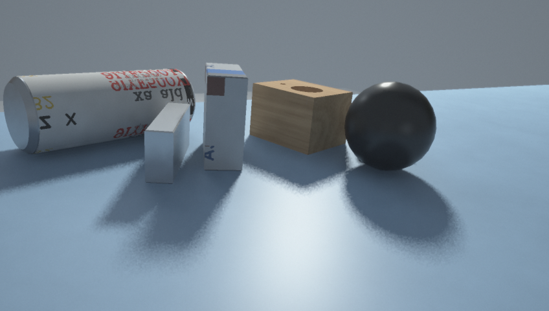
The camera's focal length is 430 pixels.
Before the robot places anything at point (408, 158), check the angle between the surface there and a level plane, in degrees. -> 63
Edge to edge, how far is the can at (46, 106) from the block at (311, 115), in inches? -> 2
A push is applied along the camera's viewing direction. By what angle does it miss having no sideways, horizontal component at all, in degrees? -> 71
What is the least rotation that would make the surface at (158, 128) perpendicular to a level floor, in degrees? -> 88
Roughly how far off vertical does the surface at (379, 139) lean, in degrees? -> 3
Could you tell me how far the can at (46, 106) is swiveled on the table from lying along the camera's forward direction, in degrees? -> 40
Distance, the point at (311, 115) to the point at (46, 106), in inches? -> 7
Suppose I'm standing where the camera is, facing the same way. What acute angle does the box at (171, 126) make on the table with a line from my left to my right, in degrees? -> 87
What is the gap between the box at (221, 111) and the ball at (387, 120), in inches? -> 3
